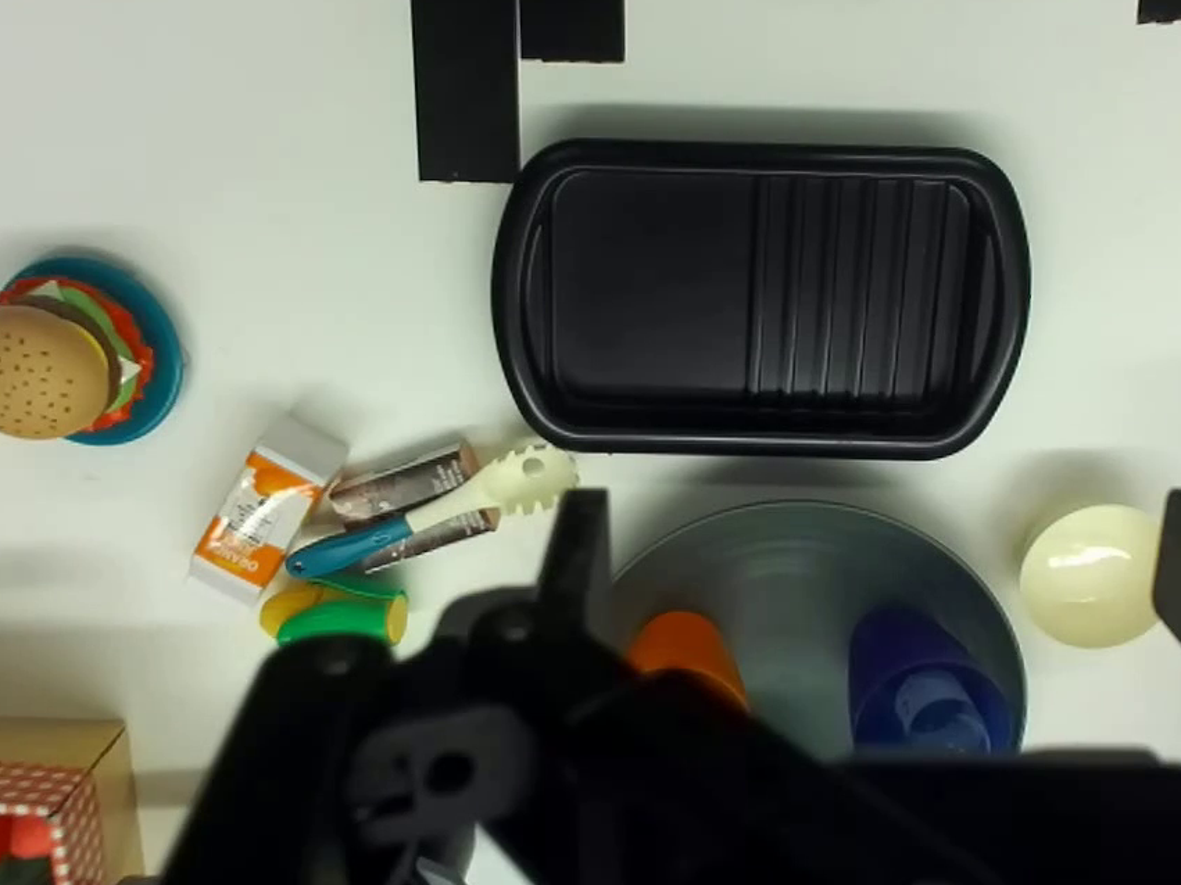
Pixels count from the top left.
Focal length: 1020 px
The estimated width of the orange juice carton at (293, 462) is 3.8 centimetres.
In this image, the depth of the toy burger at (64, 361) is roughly 46.4 centimetres.
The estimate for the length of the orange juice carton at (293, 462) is 9.1 centimetres.
